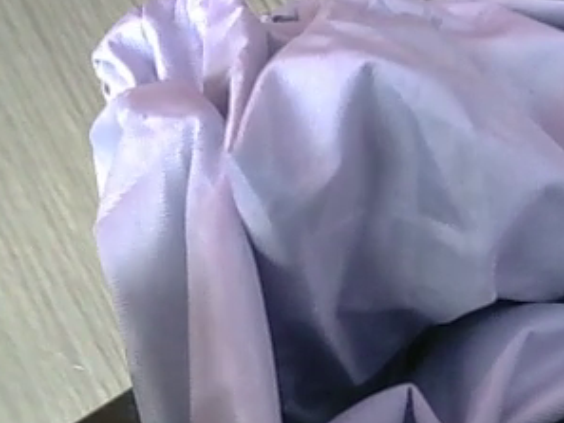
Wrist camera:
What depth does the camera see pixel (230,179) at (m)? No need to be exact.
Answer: Approximately 0.07 m.
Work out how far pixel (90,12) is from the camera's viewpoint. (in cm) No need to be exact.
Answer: Approximately 18 cm.
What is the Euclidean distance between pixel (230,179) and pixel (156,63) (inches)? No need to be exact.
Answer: Approximately 1 in.
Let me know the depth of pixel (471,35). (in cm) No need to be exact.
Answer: Approximately 9 cm.
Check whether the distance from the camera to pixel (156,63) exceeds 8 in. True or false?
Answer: False.
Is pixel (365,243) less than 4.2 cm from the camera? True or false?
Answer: False.
